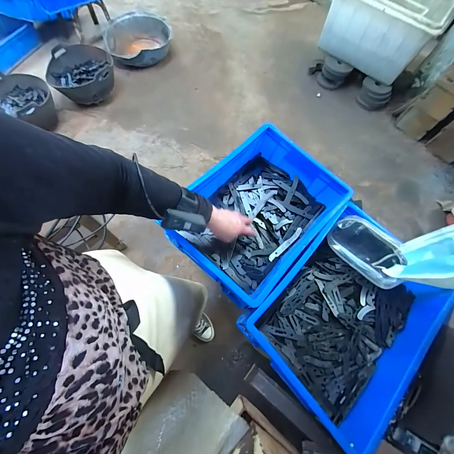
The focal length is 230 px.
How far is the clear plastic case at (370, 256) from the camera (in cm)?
56.8
